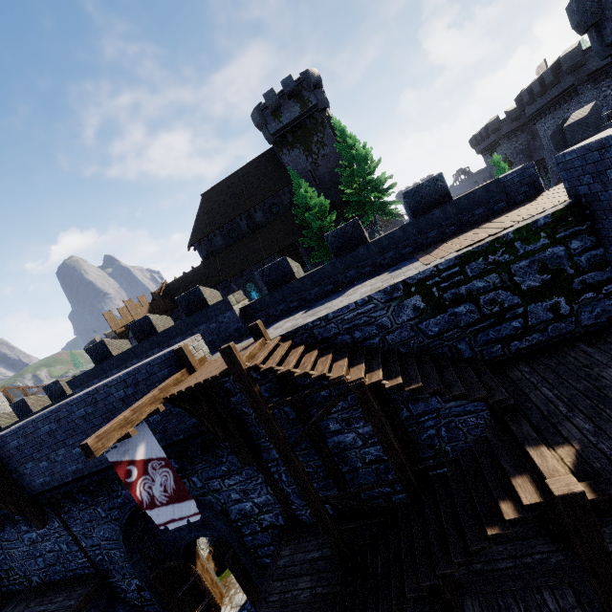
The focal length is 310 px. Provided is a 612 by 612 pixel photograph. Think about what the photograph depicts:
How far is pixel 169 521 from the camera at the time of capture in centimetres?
662

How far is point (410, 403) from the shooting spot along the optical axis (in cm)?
809

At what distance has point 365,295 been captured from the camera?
788 centimetres

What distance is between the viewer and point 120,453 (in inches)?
249

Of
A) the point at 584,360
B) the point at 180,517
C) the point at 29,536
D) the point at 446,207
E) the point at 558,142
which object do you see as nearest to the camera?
the point at 584,360

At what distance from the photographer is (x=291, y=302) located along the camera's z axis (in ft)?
38.8

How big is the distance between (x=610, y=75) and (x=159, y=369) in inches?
1782

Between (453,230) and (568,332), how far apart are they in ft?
14.8

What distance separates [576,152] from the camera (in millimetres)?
5879

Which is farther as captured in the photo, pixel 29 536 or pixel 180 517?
pixel 29 536

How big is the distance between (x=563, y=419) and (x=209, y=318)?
11047 millimetres

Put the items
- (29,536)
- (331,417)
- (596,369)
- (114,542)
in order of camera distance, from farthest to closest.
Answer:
(29,536)
(114,542)
(331,417)
(596,369)

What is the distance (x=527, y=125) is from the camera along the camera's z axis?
4728 cm

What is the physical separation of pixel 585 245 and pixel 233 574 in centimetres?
1426

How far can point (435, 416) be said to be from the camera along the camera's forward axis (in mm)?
8047

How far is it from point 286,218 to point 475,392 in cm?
3026

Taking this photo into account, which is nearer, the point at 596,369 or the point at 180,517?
the point at 596,369

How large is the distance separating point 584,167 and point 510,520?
6.38m

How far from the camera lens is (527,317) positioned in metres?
7.00

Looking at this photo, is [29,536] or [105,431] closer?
[105,431]

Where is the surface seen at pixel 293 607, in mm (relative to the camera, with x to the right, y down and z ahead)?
(-321, 7502, 7609)

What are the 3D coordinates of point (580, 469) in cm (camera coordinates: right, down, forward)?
(383, 227, 426)

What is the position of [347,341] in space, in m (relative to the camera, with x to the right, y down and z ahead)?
(1.09, 0.94, 8.05)
